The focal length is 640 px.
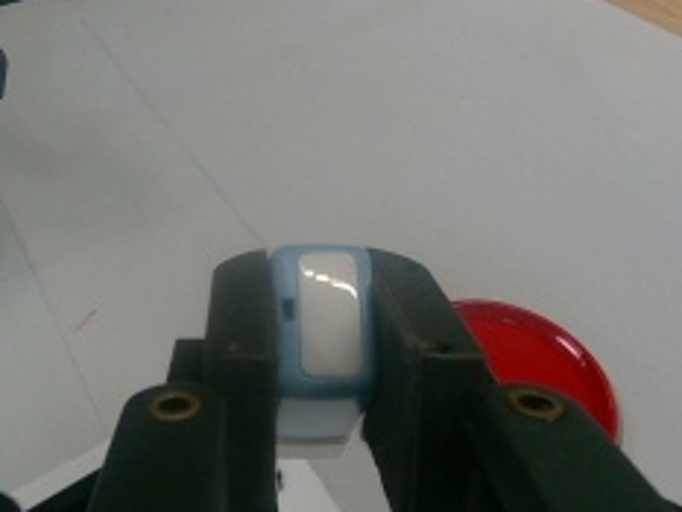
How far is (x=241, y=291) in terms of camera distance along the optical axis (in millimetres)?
89

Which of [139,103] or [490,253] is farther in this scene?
[139,103]

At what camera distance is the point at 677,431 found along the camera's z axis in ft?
0.750

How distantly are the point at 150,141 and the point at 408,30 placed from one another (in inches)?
7.11

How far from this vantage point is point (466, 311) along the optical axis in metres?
0.240

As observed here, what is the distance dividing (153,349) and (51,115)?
0.559 feet

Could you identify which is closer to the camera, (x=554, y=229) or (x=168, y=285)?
(x=168, y=285)

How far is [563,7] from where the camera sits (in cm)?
42.9

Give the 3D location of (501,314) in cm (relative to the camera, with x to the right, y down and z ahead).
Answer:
(5.7, 2.1, 23.9)

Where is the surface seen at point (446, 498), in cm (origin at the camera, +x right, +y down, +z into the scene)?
(1.3, 3.0, 7.9)

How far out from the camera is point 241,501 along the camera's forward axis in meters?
0.076

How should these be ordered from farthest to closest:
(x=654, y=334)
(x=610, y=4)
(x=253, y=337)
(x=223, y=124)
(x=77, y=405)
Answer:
(x=610, y=4)
(x=223, y=124)
(x=654, y=334)
(x=77, y=405)
(x=253, y=337)

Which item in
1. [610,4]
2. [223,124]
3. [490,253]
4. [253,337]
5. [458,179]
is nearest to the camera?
[253,337]

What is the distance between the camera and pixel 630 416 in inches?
9.11

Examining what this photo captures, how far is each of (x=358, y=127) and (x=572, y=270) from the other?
128 millimetres

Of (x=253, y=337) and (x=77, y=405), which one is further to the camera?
(x=77, y=405)

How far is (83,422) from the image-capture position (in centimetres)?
21.4

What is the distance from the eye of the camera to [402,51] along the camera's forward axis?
386 mm

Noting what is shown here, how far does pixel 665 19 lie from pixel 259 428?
0.478 meters

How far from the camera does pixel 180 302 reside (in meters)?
0.252

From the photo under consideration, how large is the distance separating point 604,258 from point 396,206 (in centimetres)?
8.9

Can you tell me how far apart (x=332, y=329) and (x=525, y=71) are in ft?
1.064

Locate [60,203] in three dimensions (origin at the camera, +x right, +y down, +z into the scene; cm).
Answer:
(-13.3, -2.5, 28.7)
